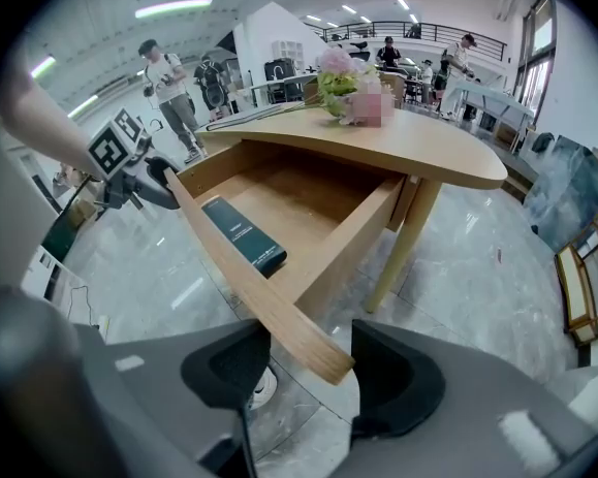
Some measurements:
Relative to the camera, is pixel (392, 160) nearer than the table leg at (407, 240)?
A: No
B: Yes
B
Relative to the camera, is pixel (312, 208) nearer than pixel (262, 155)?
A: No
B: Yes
B
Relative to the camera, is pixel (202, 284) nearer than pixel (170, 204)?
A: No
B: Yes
A
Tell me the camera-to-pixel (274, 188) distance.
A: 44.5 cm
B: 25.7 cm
B
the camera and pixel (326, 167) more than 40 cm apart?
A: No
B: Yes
A
